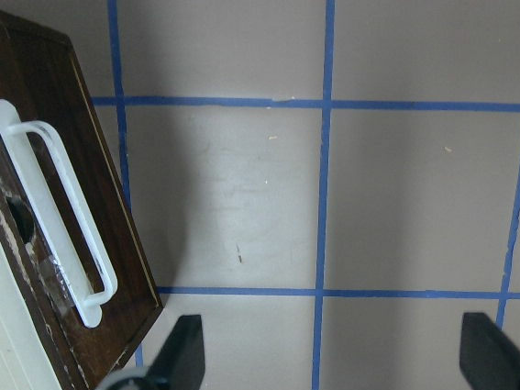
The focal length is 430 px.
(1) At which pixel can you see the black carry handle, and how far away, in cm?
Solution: I can't tell, because I don't see any black carry handle.
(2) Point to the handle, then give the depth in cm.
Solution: (82, 213), 35 cm
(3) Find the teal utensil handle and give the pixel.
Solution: I can't find the teal utensil handle in this picture.
